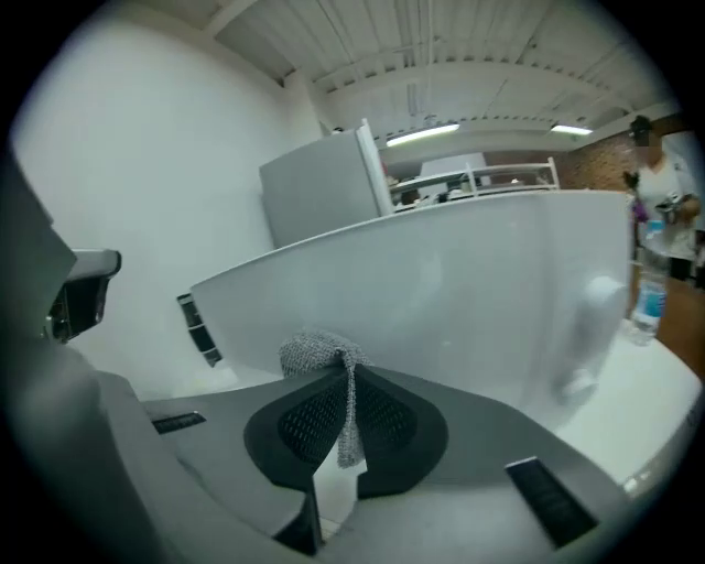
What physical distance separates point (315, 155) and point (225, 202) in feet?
1.572

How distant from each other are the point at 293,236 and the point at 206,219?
0.402m

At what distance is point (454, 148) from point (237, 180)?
4.111 meters

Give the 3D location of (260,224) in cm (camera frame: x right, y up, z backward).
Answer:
(-49.7, 29.7, -83.7)

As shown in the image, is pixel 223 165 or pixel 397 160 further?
pixel 397 160

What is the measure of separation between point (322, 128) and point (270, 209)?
1106 mm

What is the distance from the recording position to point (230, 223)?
2.212 ft

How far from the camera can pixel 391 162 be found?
3.116m

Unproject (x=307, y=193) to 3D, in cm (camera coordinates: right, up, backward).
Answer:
(-19.3, 38.4, -70.1)

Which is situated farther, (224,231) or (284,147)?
(284,147)

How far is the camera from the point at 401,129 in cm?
249.9

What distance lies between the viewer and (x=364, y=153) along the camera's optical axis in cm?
61.2

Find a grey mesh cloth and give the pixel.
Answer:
(321, 356)

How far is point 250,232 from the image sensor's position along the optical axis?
774 millimetres

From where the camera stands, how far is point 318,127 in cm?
114.0

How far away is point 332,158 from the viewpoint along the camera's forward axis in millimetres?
643

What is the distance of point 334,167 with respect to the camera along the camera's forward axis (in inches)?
25.74

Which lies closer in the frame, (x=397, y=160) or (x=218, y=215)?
(x=218, y=215)
